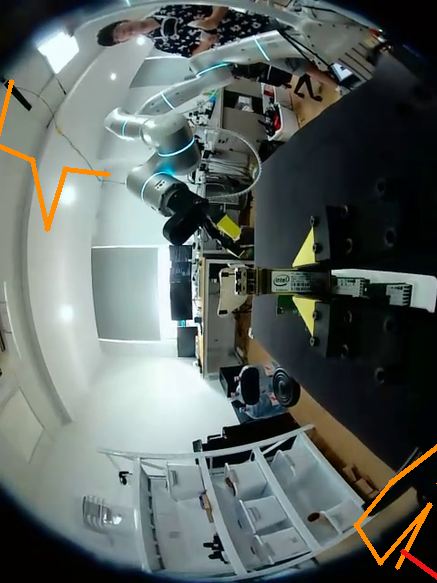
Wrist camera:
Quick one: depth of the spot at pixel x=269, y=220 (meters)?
0.61
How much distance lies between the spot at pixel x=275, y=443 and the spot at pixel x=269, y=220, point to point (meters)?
1.68
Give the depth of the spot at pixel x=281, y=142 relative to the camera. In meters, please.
1.50
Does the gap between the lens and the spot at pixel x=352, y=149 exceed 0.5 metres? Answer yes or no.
No.
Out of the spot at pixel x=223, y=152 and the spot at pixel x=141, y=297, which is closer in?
spot at pixel x=223, y=152
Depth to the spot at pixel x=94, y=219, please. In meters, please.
2.61
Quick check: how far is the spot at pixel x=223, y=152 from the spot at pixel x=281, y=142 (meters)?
0.73
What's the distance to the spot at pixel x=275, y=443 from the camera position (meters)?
1.15
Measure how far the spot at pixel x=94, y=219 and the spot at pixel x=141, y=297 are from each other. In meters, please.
1.60
